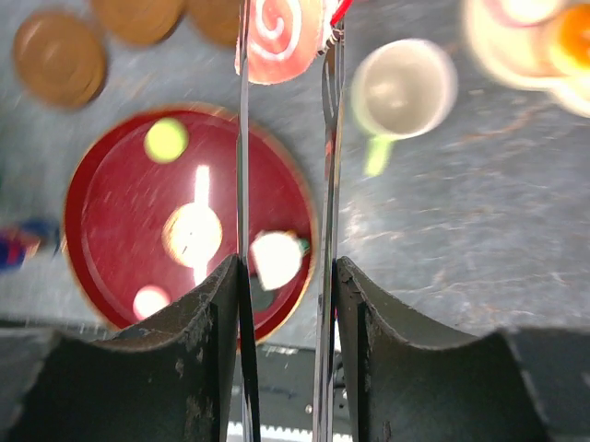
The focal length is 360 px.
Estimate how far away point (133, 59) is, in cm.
41.7
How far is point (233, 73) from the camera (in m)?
0.412
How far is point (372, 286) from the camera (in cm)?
11.1
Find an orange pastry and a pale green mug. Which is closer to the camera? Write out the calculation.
Orange pastry: pixel (568, 31), depth ≈ 35.5 cm
Pale green mug: pixel (404, 85), depth ≈ 31.9 cm
Comparison: 31.9 < 35.5
Closer: pale green mug
